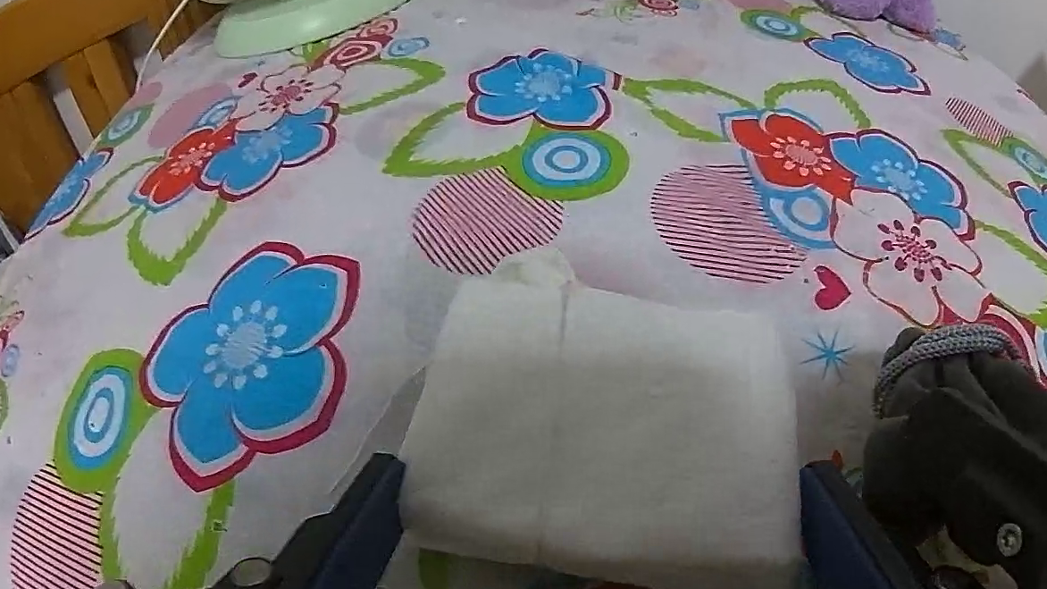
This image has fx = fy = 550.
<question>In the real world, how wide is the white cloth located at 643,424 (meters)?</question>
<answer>~0.081 meters</answer>
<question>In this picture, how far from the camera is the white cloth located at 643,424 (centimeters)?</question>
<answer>~10.9 centimeters</answer>
